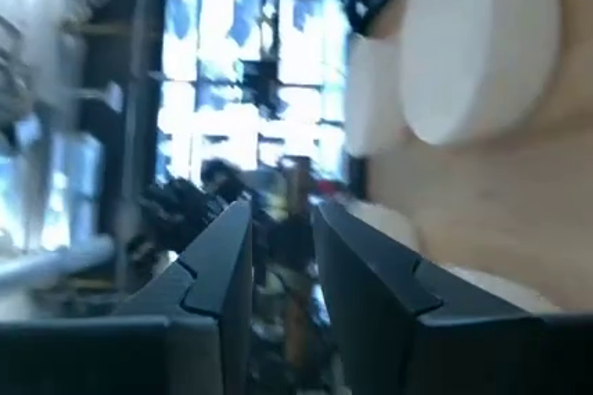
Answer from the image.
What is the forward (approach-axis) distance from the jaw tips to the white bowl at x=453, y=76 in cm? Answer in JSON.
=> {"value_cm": 29.9}
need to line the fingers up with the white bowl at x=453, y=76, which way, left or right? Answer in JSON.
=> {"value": "right"}
